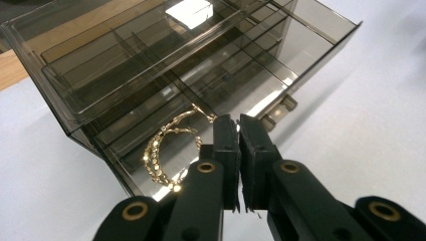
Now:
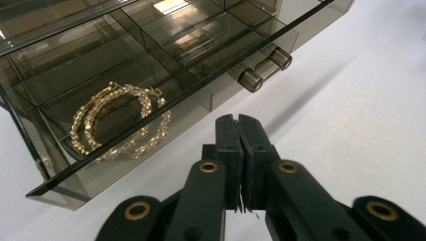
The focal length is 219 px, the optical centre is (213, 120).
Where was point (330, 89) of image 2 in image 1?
[328, 105]
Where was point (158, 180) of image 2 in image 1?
hidden
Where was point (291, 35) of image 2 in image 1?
[297, 84]
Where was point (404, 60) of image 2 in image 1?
[393, 75]
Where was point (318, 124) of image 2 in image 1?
[317, 137]
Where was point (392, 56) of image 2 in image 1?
[383, 71]
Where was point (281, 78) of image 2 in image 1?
hidden
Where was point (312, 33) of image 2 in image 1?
[314, 73]
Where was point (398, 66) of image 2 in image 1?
[388, 81]
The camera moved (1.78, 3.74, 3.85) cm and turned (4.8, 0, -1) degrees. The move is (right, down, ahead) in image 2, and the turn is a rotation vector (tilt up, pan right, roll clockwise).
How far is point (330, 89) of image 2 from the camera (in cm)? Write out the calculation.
In image 1: (328, 105)
Lens distortion: small
Corrected for the turn = (328, 105) rotated by (-4.8, 0, 1) degrees = (328, 125)
Shift in y = 125 − 89 = 36 px
Pixels from centre = 125 − 120 = 5 px
Depth = (focal length × move down − pixels from centre × move ahead) ÷ shift = (219 × 3.74 − 5 × 3.85) ÷ 36 = (819.06 − 19.25) ÷ 36 = 799.81 ÷ 36 = 22.2 cm
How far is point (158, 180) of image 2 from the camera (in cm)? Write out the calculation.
In image 1: hidden, so can't triangulate
Estimated depth ≈ 17.2 cm
